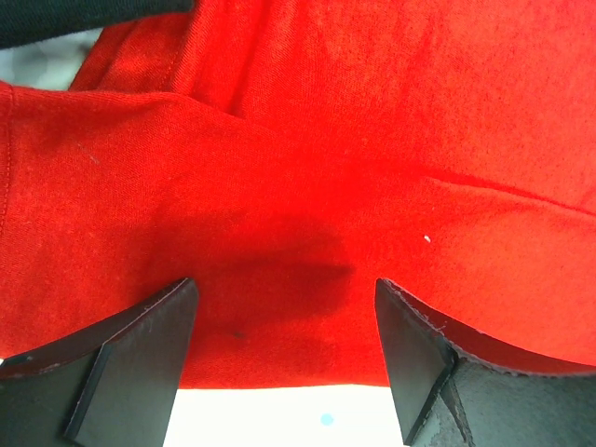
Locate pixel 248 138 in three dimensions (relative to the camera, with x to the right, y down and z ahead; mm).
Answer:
(-21, -34, 138)

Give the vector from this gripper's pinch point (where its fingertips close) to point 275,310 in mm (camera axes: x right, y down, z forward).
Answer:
(-5, 13, 15)

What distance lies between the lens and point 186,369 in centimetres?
15.6

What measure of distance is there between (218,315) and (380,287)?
0.07 meters

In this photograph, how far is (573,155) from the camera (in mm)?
188

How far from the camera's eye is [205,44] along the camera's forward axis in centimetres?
12.5

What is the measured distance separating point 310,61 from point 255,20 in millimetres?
25

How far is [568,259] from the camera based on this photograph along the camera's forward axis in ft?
0.68

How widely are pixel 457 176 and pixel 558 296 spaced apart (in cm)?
10.8

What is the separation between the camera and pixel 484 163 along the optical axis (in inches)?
6.90

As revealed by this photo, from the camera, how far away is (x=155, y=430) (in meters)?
0.11

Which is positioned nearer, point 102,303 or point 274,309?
point 102,303

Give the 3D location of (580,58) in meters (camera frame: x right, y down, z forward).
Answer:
(0.133, -0.081, 0.173)

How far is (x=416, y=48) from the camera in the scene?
0.491 feet

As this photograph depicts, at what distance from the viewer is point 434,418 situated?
8.5cm

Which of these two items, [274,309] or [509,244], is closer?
[274,309]

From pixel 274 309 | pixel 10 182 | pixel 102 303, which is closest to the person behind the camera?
pixel 10 182

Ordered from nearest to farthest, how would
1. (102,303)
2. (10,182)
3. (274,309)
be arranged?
(10,182) → (102,303) → (274,309)

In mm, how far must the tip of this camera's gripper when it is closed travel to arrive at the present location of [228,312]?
30

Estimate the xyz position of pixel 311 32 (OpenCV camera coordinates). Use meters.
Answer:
(0.003, -0.073, 0.136)

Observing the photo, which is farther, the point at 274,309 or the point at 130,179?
the point at 274,309

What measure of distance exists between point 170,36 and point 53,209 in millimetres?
73

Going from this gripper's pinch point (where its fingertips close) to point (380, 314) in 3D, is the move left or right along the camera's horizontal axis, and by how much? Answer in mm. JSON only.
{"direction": "right", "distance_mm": 37}

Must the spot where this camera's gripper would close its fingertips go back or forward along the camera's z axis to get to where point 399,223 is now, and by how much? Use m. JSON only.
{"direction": "forward", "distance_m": 0.021}

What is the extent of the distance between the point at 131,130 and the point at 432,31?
0.12 meters

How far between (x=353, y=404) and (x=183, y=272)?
0.12m

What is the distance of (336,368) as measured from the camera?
0.18 metres
